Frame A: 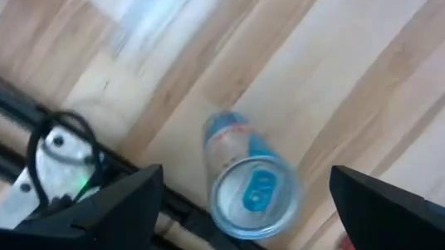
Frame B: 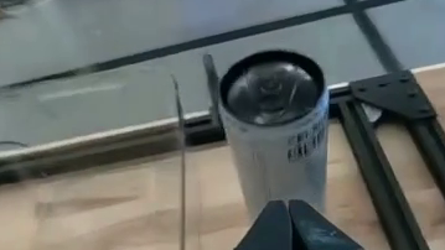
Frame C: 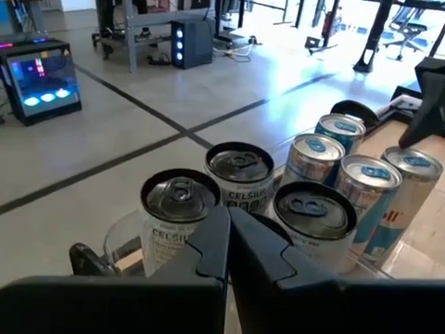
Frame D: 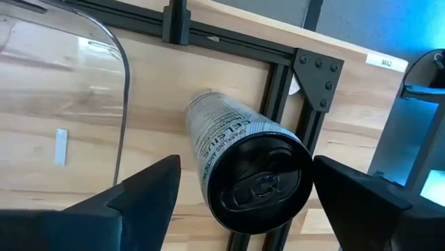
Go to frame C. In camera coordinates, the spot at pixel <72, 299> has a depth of 3.4 cm.
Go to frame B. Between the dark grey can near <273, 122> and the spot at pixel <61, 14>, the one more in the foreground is the dark grey can near <273, 122>.
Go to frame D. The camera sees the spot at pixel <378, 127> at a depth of 31.2 cm.
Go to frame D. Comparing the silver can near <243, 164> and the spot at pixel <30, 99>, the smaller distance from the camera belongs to the silver can near <243, 164>.
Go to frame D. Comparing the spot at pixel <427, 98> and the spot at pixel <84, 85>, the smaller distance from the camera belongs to the spot at pixel <84, 85>.
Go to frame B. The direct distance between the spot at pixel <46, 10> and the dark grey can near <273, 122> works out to 253.0 cm.
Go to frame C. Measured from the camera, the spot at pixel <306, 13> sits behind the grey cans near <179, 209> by 445.4 cm.
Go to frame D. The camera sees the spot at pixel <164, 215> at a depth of 8.7 cm.
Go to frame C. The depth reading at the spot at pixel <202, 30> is 323.7 cm.
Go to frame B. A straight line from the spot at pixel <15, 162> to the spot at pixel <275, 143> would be 31.2 cm long.
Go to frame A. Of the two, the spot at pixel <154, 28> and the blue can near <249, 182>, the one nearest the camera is the blue can near <249, 182>.
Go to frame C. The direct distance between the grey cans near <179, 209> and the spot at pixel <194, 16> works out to 340.0 cm.
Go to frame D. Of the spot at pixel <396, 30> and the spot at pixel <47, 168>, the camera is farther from the spot at pixel <396, 30>.
